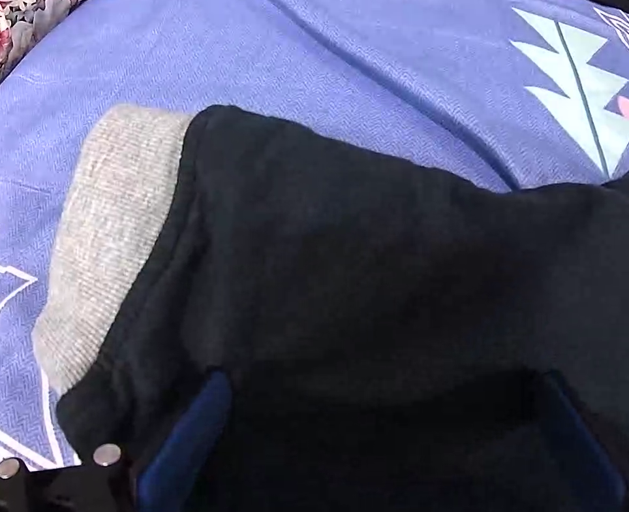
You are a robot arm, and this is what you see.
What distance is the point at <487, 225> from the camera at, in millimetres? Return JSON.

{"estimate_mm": 117}

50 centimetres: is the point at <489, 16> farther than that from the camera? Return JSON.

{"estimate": false}

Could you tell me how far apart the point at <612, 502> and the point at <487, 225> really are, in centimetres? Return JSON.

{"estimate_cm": 8.9}

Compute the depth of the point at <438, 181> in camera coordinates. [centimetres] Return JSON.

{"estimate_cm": 12.4}

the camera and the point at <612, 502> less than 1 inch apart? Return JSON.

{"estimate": false}

